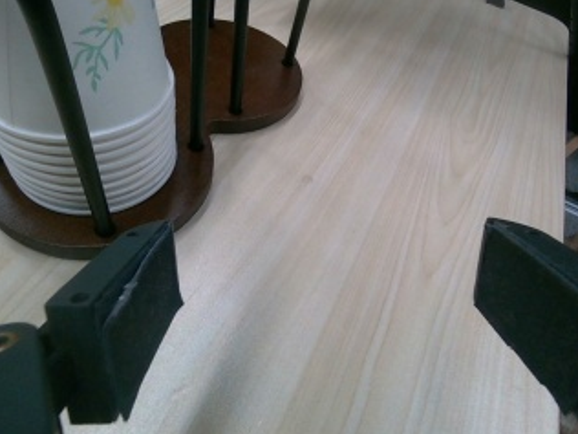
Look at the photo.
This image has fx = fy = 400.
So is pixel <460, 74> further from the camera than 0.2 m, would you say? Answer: yes
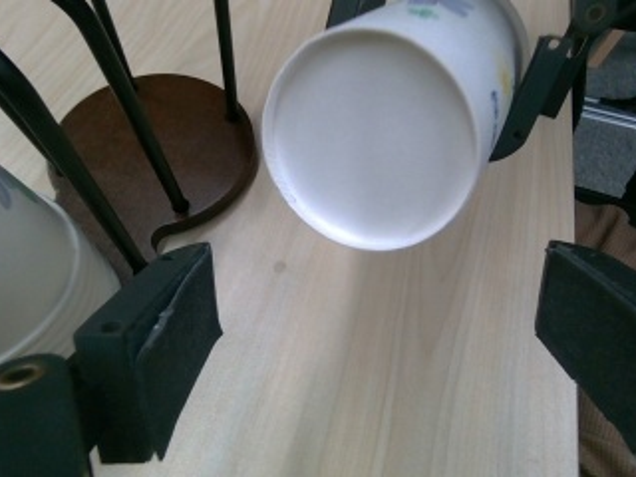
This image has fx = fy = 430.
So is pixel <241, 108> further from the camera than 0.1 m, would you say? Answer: yes
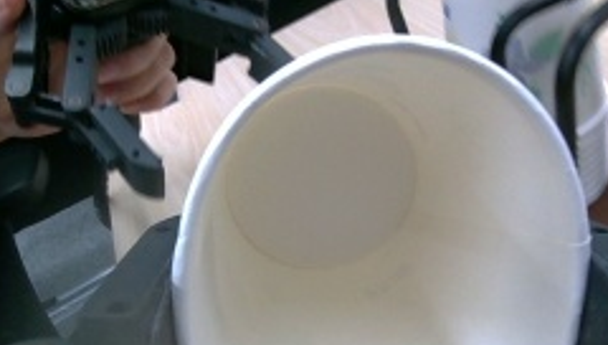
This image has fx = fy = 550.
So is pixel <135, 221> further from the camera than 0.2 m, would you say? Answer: yes
